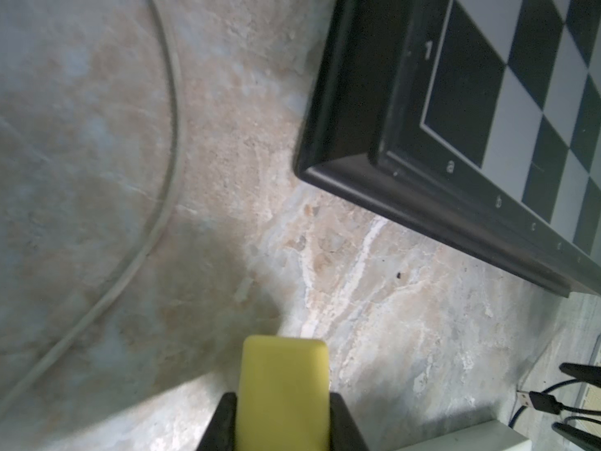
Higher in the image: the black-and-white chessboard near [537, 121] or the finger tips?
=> the black-and-white chessboard near [537, 121]
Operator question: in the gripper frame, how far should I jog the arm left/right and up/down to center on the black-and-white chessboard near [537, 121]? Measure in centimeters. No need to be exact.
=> 12 centimeters to the right, then 8 centimeters up
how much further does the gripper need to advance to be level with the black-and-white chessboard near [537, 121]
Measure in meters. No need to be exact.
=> about 0.07 meters
